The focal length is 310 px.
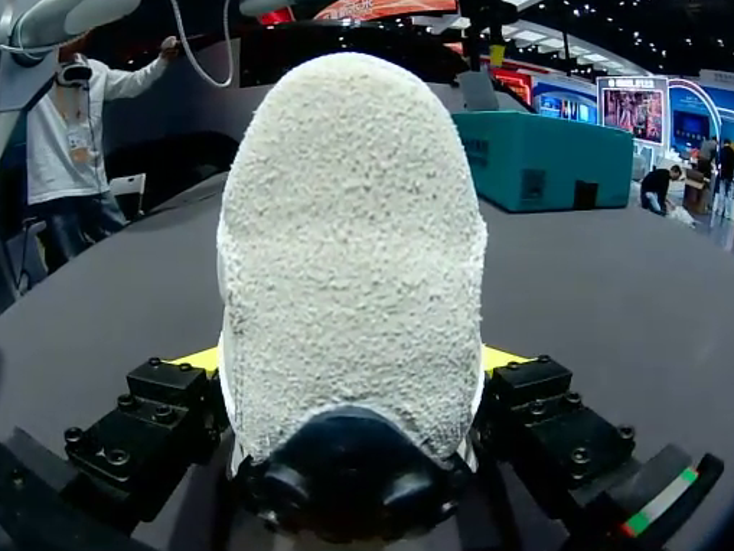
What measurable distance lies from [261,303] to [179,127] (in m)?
2.80

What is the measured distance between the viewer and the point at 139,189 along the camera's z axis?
5.182 feet

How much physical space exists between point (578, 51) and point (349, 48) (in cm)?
625.5

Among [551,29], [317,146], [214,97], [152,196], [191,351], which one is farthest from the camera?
[551,29]

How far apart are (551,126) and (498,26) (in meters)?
0.23

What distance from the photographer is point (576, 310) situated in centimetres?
18.3

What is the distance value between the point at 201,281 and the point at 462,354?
0.783ft

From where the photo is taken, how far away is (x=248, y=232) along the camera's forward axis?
0.06 metres

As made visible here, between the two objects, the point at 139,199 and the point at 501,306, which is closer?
the point at 501,306

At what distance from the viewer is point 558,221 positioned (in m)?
0.35

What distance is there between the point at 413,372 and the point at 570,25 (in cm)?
780.7

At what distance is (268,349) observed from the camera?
0.207 feet

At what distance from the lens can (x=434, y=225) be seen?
2.58 inches

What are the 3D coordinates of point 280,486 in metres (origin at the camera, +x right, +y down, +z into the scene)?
(-0.017, 0.044, 0.050)

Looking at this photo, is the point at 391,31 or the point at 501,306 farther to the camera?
the point at 391,31

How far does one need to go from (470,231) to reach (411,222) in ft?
0.05

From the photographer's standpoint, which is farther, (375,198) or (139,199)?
(139,199)

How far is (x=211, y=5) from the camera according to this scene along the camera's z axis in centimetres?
206.9

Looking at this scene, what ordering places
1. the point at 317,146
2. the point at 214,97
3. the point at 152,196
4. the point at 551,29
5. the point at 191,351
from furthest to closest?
the point at 551,29 > the point at 214,97 > the point at 152,196 > the point at 191,351 > the point at 317,146

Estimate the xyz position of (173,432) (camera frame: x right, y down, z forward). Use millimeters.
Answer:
(-43, 38, 53)

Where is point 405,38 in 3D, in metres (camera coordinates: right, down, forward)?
(0.368, -1.993, 2.021)

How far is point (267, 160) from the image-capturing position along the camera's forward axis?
2.41 inches

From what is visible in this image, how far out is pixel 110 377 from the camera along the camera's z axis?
12.8 centimetres
